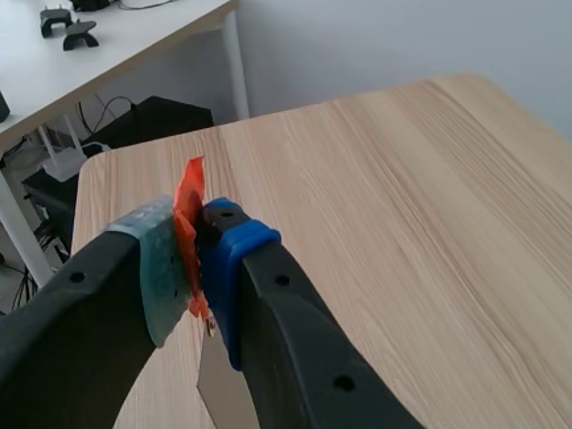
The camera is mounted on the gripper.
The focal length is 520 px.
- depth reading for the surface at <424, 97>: 0.749 m
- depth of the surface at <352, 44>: 1.107 m
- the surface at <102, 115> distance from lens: 1.517 m
